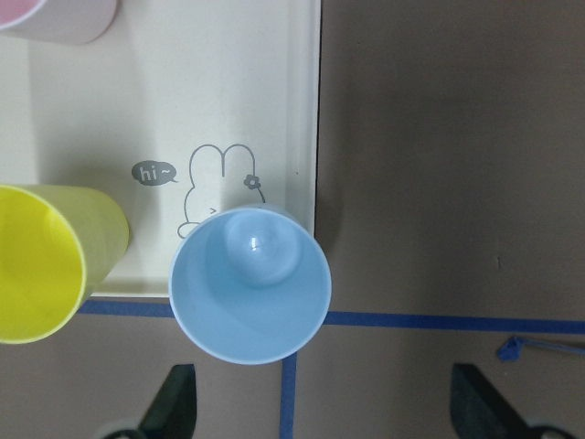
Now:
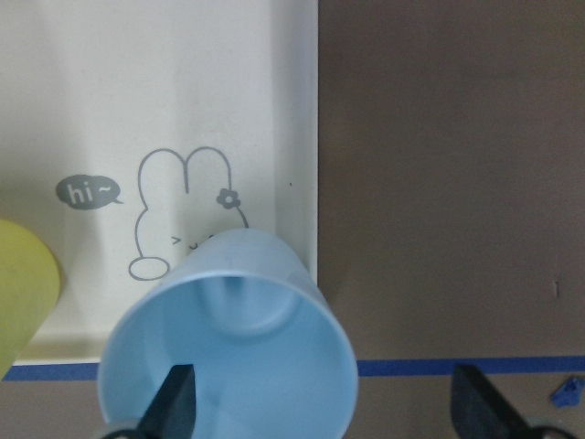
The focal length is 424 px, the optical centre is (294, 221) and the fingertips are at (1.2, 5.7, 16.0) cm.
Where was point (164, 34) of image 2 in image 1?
[214, 65]
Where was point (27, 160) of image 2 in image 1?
[114, 148]
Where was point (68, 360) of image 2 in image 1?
[130, 295]
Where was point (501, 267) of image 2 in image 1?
[455, 243]
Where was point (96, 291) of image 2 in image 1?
[153, 246]
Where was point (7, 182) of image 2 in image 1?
[98, 163]
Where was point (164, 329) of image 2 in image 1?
[203, 266]
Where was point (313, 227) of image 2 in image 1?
[312, 203]
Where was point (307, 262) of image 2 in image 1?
[307, 228]
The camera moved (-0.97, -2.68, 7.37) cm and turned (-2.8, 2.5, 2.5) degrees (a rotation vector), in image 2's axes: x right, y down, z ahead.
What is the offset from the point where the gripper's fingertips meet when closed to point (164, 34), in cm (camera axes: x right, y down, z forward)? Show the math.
Match in image 1: (214, 65)
Lens distortion: small
Corrected for the turn = (214, 65) rotated by (2.8, -2.5, -2.5) degrees = (185, 44)
Shift in x = 185 − 164 = 21 px
Pixels from centre = 185 − 294 = -109 px
Depth = (focal length × move right − pixels from centre × move ahead) / shift = (424 × (-0.97) − (-109) × 7.37) / 21 = (-411.28 − (-803.33)) / 21 = 392.05 / 21 = 18.7 cm
Right of the camera = (x − centre x) × depth / focal length = (164 − 294) × 18.7 / 424 = -5.7 cm
Down from the camera = (y − centre y) × depth / focal length = (34 − 221) × 18.7 / 424 = -8.2 cm
Offset = (right, down, depth) − fingertips = (-5.7, -8.2, 18.7) − (1.2, 5.7, 16.0) = (-6.9, -13.9, 2.7) cm
Between the fingers? no
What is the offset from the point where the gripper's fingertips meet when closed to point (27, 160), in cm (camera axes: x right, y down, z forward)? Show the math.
Match in image 1: (114, 148)
Lens distortion: small
Corrected for the turn = (114, 148) rotated by (2.8, -2.5, -2.5) degrees = (86, 133)
Shift in x = 86 − 27 = 59 px
Pixels from centre = 86 − 294 = -208 px
Depth = (focal length × move right − pixels from centre × move ahead) / shift = (424 × (-0.97) − (-208) × 7.37) / 59 = (-411.28 − (-1532.96)) / 59 = 1121.68 / 59 = 19.0 cm
Right of the camera = (x − centre x) × depth / focal length = (27 − 294) × 19.0 / 424 = -12.0 cm
Down from the camera = (y − centre y) × depth / focal length = (160 − 221) × 19.0 / 424 = -2.7 cm
Offset = (right, down, depth) − fingertips = (-12.0, -2.7, 19.0) − (1.2, 5.7, 16.0) = (-13.2, -8.4, 3.0) cm
Between the fingers? no
